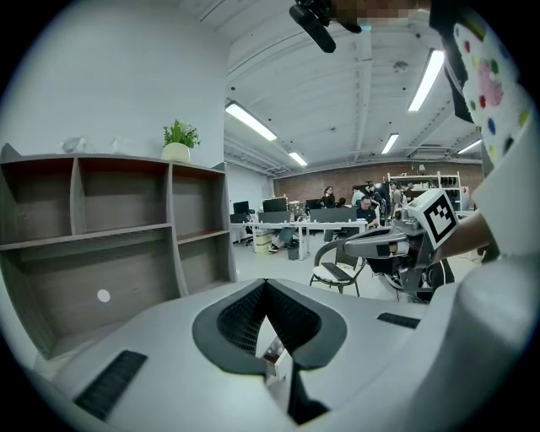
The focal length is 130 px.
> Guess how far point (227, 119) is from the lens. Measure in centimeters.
211.2 cm
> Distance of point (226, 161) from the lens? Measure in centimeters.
391.9 cm
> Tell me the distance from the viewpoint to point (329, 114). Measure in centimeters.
208.7 cm
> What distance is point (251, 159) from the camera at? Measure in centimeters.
432.0 cm
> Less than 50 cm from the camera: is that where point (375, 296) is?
no
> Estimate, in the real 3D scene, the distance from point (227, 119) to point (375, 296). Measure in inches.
144.9 in
